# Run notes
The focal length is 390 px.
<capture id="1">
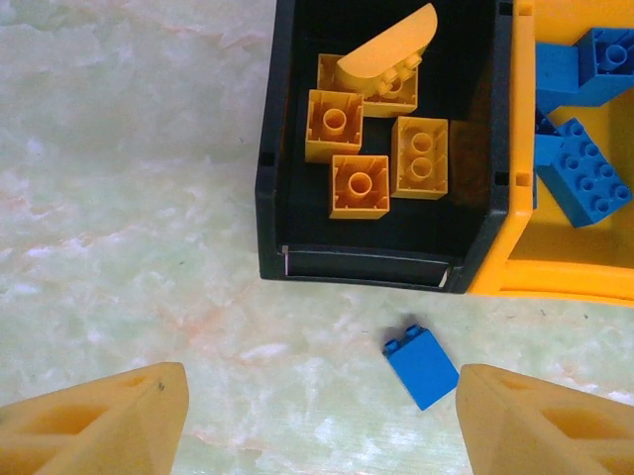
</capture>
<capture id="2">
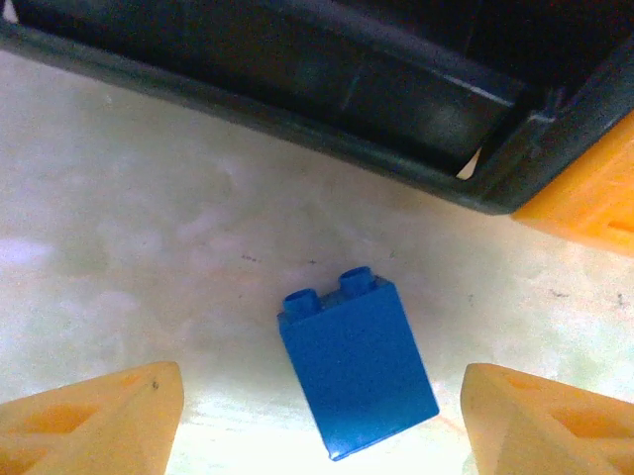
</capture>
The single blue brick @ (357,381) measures 3.1 cm across.
